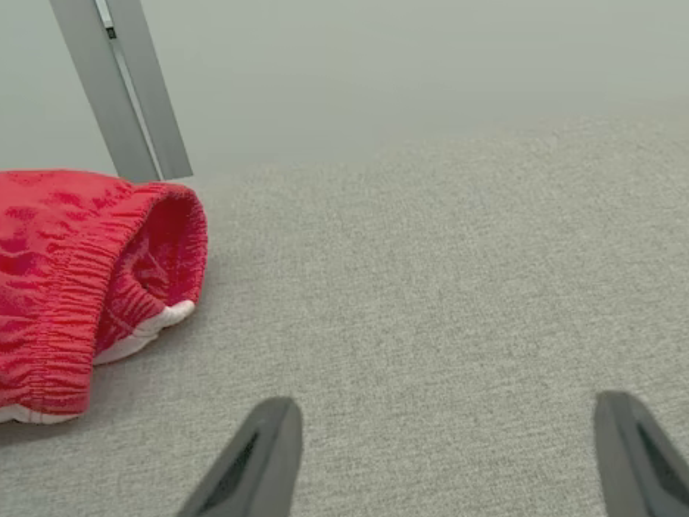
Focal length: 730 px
Question: What depth does the camera see the spot at (x=31, y=230) at? Give it in inches.
Answer: Depth: 11.0 inches.

Question: Next: the spot at (x=664, y=16) or the spot at (x=336, y=413), which is closer to the camera?
Answer: The spot at (x=336, y=413) is closer.

Question: The spot at (x=354, y=9) is further than the spot at (x=125, y=195) by how much? Give it in inches.
Answer: Roughly 16.7 inches farther from the camera.

Question: Who is nearer to the camera, the spot at (x=251, y=504) or the spot at (x=336, y=399)?
Answer: It looks like the spot at (x=251, y=504) is nearer.

Question: How far apart, point to point, are the spot at (x=354, y=9) and the spot at (x=336, y=399)? Give it in inches.
Answer: I'd say 22.3 inches.

